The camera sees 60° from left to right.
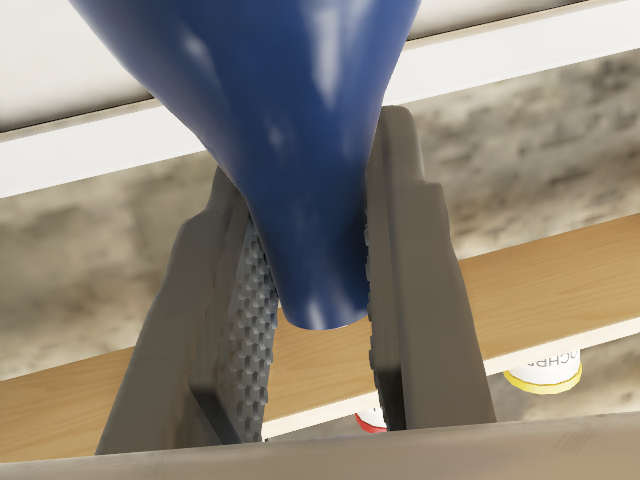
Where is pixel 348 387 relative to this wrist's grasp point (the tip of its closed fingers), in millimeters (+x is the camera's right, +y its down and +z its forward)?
(25, 169, 391)

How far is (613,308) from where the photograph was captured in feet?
1.86

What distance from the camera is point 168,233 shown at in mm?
679

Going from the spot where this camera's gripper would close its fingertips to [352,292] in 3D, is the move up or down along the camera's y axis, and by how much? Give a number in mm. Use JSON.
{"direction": "down", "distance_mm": 38}

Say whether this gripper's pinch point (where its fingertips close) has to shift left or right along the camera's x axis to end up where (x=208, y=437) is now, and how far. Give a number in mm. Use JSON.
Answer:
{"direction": "left", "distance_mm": 17}

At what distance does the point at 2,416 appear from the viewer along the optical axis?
0.60 metres

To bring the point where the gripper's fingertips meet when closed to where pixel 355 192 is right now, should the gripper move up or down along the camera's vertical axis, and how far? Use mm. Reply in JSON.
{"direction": "down", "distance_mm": 21}

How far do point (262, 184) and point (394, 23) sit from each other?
1.22 inches

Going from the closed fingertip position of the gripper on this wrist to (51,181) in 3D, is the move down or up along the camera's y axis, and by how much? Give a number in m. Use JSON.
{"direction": "up", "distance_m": 0.031}

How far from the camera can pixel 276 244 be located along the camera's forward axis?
0.10 metres

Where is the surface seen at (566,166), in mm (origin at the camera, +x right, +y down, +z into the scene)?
(327, -97, 742)

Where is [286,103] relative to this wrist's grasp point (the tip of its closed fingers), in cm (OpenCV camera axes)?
(-0.6, 1.0, -6.7)

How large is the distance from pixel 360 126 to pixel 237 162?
0.02m

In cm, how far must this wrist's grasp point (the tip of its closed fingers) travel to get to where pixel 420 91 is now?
48.7

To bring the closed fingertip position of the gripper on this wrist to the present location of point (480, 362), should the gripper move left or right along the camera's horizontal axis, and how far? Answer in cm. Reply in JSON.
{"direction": "right", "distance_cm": 1.7}

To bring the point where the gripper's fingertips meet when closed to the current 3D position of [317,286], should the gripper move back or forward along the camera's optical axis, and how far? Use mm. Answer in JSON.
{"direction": "back", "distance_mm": 45}

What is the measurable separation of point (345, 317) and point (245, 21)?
2.17 inches

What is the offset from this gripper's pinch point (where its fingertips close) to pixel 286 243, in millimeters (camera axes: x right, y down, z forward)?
(-7, 29, -48)

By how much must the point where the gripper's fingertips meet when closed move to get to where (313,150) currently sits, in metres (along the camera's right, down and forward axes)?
(-0.003, 0.015, -0.059)

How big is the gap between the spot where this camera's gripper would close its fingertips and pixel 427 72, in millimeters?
488
